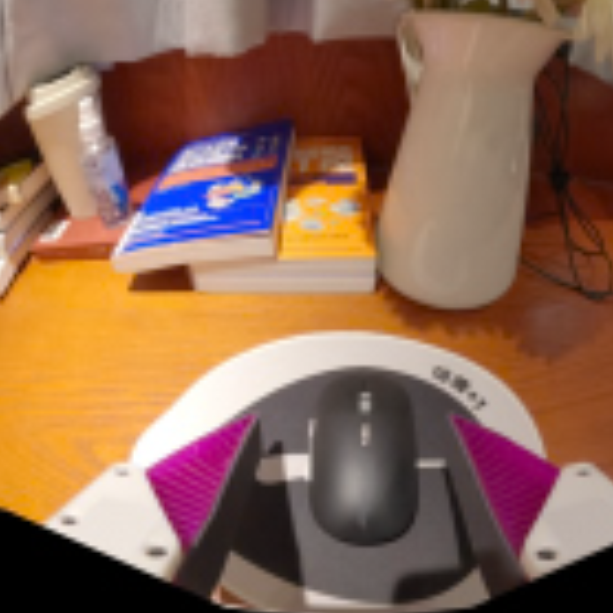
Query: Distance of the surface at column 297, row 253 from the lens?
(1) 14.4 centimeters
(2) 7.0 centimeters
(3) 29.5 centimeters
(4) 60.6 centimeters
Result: 3
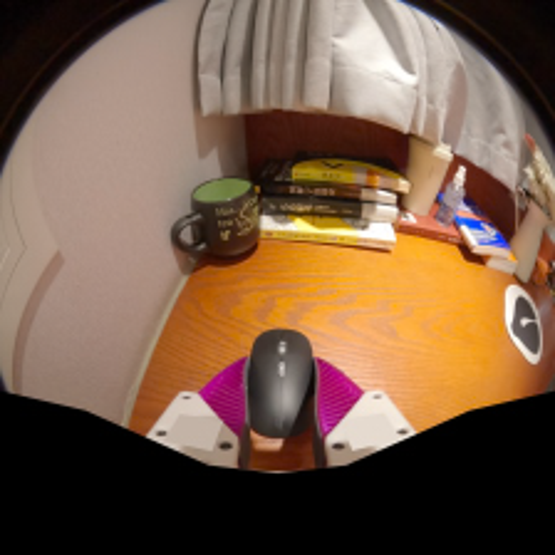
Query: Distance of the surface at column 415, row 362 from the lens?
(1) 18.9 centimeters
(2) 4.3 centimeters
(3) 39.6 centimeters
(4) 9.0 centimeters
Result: 1
